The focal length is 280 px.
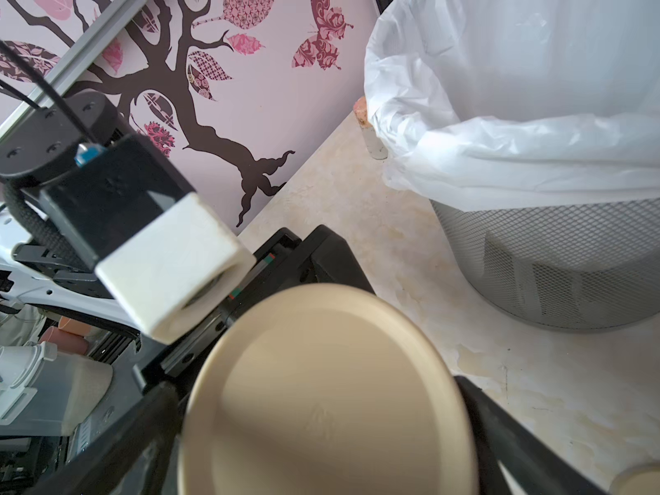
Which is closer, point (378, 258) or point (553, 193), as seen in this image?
point (553, 193)

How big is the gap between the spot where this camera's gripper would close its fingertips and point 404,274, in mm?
364

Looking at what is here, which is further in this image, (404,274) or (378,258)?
(378,258)

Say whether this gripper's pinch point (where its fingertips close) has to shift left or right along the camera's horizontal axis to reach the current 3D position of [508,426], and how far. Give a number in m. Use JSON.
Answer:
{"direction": "right", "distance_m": 0.050}

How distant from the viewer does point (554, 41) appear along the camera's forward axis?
25.8cm

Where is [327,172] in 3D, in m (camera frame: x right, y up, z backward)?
(-0.009, 0.168, -0.659)

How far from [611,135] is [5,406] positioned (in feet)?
3.014

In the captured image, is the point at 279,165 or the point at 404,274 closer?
the point at 404,274

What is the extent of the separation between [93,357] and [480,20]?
111.0 centimetres

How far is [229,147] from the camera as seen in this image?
65.7 cm

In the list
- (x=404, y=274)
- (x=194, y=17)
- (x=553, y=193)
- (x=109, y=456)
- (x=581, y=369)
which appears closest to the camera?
(x=109, y=456)

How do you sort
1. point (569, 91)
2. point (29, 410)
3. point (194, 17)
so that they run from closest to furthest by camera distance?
point (569, 91), point (194, 17), point (29, 410)

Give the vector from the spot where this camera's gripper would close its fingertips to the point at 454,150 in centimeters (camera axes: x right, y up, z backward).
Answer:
(6.7, 9.3, -4.5)

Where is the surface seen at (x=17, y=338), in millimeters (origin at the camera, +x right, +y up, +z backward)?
(-1134, -309, -942)

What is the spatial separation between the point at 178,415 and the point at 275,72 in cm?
69.9

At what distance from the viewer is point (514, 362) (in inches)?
12.88

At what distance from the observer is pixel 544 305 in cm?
28.9

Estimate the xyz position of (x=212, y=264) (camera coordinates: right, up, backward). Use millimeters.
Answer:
(-30, -4, -68)

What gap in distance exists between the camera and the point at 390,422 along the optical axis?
82 millimetres

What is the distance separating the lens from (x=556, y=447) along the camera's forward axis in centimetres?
28.3

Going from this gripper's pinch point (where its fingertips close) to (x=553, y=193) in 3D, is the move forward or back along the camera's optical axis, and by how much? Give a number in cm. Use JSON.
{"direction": "forward", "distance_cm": 4.4}

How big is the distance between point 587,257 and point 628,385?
161 millimetres

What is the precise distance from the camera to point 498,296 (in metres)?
0.330

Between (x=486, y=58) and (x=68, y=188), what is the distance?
1.132 ft

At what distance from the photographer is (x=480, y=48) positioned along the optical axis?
0.274 m

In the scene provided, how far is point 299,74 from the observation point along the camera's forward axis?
666 millimetres

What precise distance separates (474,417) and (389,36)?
26.1 cm
